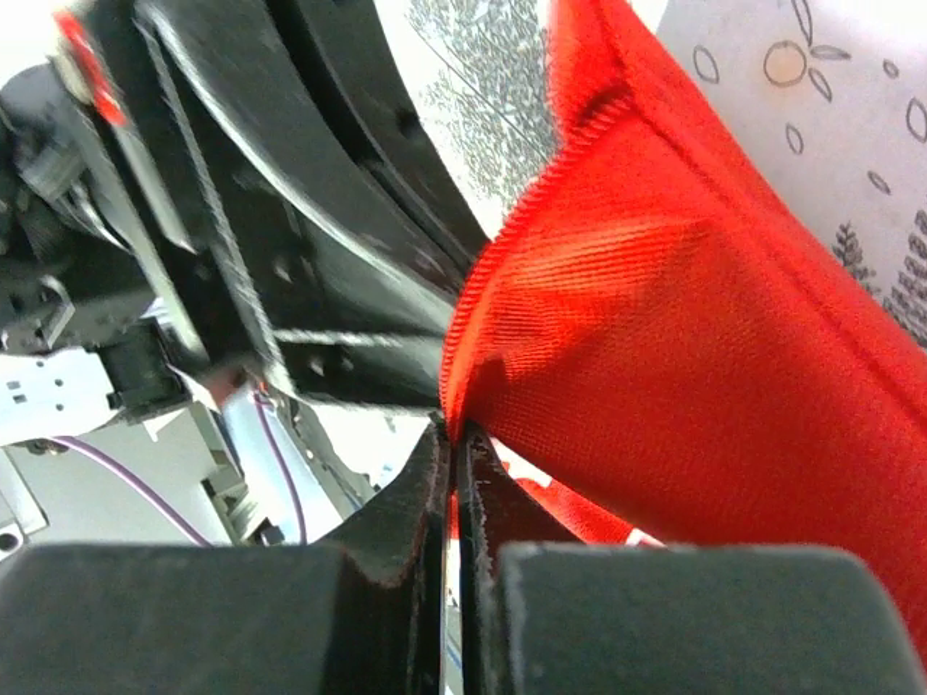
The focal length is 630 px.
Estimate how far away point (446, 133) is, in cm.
22.2
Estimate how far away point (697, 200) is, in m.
0.104
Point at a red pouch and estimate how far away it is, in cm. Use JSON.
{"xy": [677, 358], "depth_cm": 11.0}
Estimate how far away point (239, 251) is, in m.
0.141
